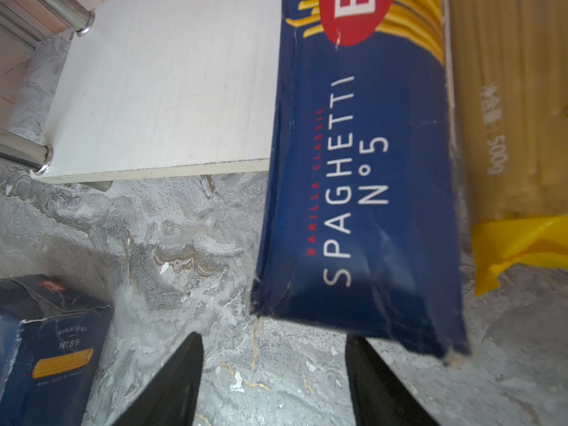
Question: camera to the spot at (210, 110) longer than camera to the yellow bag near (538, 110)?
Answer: yep

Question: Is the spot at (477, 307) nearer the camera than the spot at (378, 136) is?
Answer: nope

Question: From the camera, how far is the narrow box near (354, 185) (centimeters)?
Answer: The z-distance from the camera to the narrow box near (354, 185) is 7.8 centimeters.

